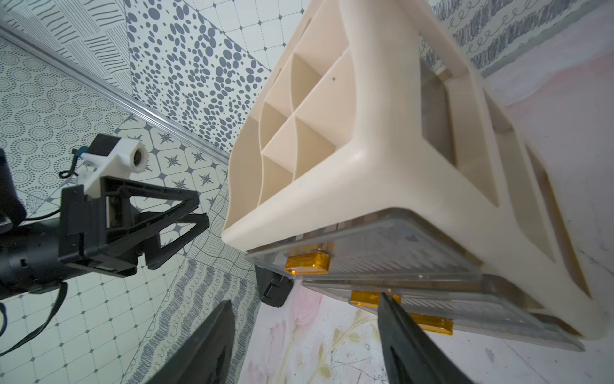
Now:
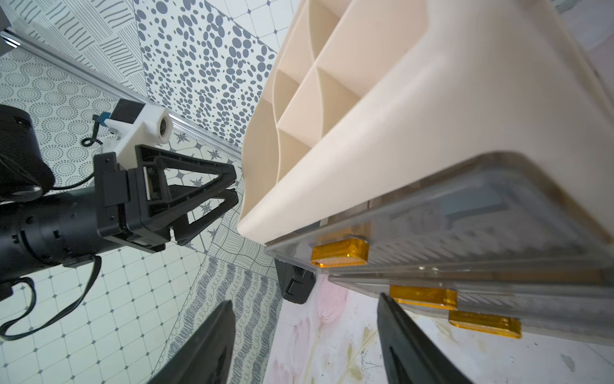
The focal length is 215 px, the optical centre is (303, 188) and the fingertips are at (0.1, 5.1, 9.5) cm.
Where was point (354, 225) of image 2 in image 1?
[319, 242]
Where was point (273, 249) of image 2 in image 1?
[254, 256]
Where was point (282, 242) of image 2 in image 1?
[261, 251]
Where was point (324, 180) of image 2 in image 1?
[294, 213]
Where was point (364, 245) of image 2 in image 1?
[326, 258]
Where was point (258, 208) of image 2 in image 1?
[240, 224]
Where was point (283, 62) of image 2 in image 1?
[270, 96]
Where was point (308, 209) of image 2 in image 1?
[282, 228]
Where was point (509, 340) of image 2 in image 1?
[448, 338]
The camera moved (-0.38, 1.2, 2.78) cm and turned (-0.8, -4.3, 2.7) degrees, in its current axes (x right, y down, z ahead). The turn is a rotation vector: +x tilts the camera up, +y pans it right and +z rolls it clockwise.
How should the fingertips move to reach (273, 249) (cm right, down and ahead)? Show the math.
Match in image 1: (254, 256)
Lens distortion: small
With the camera's turn undone = (254, 256) rotated by (0.8, 4.3, -2.7) degrees = (274, 254)
Parallax in y = 254 − 249 = 5 px, too small to triangulate
Depth by eye ≈ 17.9 cm
Right of the camera ≈ -2.5 cm
Down from the camera ≈ 4.7 cm
Offset = (right, down, depth) − fingertips = (-2.5, 4.7, 17.9) − (0.1, 5.1, 9.5) = (-2.6, -0.4, 8.4) cm
Between the fingers? no
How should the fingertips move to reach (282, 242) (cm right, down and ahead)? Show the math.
Match in image 1: (261, 251)
Lens distortion: small
With the camera's turn undone = (261, 251) rotated by (0.8, 4.3, -2.7) degrees = (281, 249)
Parallax in y = 249 − 242 = 7 px, too small to triangulate
Depth by eye ≈ 15.7 cm
Right of the camera ≈ -1.6 cm
Down from the camera ≈ 3.7 cm
Offset = (right, down, depth) − fingertips = (-1.6, 3.7, 15.7) − (0.1, 5.1, 9.5) = (-1.7, -1.4, 6.2) cm
Between the fingers? no
